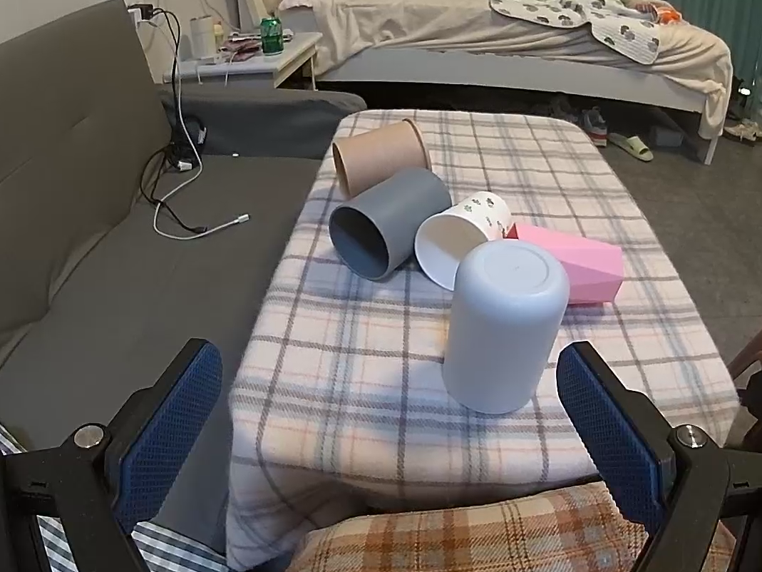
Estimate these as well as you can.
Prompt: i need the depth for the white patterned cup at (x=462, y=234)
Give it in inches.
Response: about 13.8 in

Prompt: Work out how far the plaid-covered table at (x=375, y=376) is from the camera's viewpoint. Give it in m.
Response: about 0.302 m

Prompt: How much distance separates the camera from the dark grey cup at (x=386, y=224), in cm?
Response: about 35.5 cm

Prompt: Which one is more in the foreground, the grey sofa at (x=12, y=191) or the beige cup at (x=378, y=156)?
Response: the beige cup

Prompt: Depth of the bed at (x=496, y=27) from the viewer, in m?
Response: about 1.533 m

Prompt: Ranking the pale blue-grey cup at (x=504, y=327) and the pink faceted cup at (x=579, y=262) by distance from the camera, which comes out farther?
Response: the pink faceted cup

